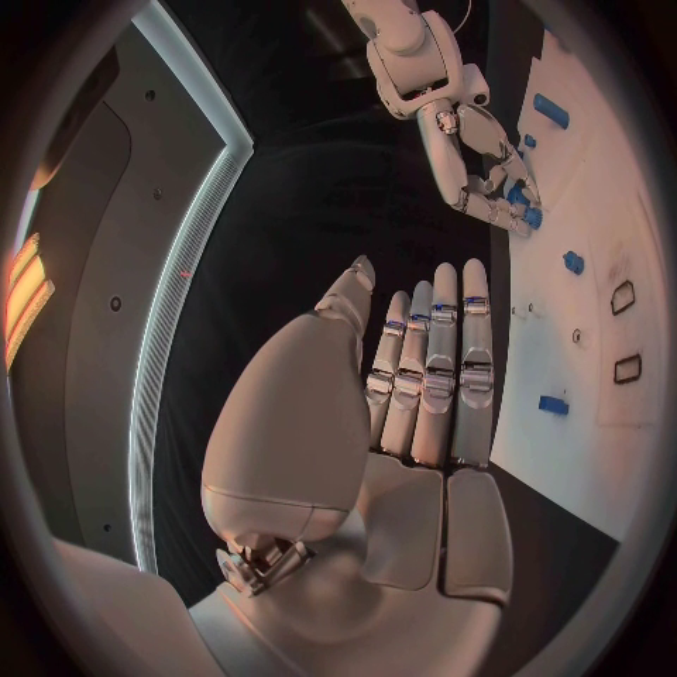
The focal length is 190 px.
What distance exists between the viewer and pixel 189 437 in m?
0.705

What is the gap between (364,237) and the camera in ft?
2.079

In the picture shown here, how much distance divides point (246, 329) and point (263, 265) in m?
0.235

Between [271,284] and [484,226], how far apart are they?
0.808 m

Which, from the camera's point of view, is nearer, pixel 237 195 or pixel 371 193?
pixel 371 193

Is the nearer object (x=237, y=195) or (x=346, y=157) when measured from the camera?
(x=346, y=157)

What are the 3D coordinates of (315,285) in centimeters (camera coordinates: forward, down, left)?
(65.6, -14.8, 9.7)

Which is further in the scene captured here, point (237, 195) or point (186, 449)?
point (237, 195)

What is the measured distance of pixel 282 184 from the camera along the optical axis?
2.962 feet

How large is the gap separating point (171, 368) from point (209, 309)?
433mm

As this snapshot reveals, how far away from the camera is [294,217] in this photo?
788 mm

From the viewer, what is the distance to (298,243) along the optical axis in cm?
73.6

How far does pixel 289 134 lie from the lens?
3.583 feet

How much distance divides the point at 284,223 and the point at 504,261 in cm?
83.8

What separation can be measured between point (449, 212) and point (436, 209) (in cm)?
4.5

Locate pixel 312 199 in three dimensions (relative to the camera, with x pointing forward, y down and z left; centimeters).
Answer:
(78.0, -50.5, 14.0)

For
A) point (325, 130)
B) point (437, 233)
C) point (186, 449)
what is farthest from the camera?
point (325, 130)

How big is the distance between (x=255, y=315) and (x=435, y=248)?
680mm

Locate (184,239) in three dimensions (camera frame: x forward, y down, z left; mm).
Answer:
(921, -515, 1026)

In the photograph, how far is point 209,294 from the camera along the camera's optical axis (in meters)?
0.885

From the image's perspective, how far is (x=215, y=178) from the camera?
1.022m

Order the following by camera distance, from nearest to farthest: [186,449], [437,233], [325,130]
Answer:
[437,233] < [186,449] < [325,130]

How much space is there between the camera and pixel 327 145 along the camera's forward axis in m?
0.871
